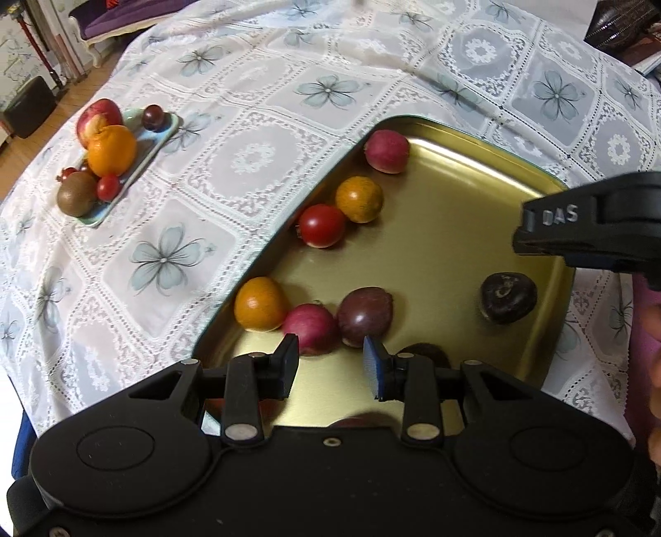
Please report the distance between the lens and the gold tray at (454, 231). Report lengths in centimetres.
The camera is 24.7 centimetres from the gold tray at (454, 231).

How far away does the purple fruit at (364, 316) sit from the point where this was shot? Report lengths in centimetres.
It's about 19.3 centimetres away.

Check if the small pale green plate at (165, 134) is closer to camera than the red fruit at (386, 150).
No.

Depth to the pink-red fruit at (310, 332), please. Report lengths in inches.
It's about 7.4 inches away.

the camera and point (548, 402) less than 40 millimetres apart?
No.

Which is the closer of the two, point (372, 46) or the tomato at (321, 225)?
The tomato at (321, 225) is closer to the camera.

